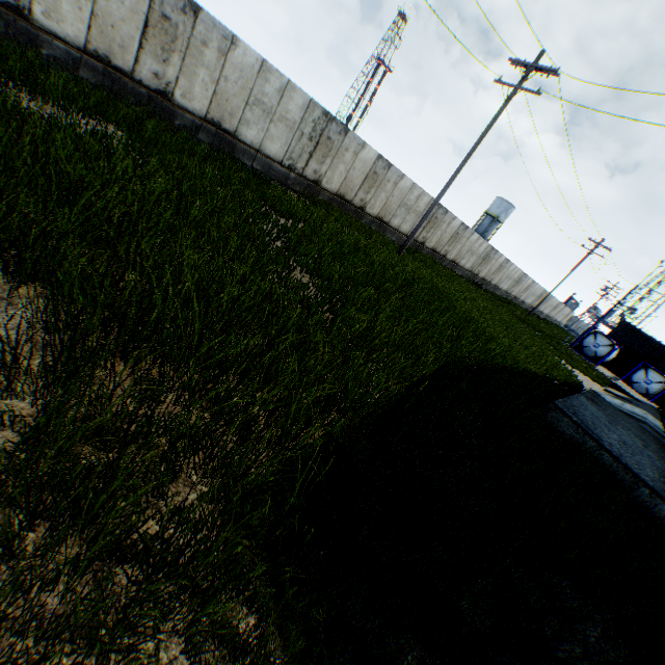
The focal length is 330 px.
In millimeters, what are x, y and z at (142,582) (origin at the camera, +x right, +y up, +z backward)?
(-1033, -1361, -1811)

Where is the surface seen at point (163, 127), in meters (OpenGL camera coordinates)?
(-5.59, 6.79, -11.01)

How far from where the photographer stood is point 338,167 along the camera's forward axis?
16875 millimetres

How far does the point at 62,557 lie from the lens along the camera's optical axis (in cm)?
184

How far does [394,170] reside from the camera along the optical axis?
61.9 feet

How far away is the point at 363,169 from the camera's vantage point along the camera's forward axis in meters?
17.7

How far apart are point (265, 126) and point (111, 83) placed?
17.6 feet

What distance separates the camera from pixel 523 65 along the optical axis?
1388 cm

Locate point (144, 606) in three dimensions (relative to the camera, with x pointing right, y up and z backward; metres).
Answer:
(-1.05, -1.54, -1.87)

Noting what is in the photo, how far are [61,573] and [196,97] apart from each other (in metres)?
14.6

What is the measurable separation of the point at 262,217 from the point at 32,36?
840cm

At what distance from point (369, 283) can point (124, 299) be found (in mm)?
6922

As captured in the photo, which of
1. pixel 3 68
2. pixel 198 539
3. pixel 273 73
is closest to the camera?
pixel 198 539

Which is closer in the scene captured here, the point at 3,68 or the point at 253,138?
the point at 3,68

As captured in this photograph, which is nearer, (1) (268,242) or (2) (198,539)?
(2) (198,539)

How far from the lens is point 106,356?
2.51 metres

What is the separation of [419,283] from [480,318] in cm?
358

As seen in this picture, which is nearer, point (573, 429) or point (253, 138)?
point (573, 429)

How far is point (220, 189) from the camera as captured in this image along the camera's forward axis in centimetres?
895

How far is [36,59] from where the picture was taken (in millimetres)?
8500

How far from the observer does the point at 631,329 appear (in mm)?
43625

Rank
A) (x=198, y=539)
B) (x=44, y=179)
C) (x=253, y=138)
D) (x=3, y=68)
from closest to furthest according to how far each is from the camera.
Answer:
1. (x=198, y=539)
2. (x=44, y=179)
3. (x=3, y=68)
4. (x=253, y=138)

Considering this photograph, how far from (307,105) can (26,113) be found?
1118 centimetres
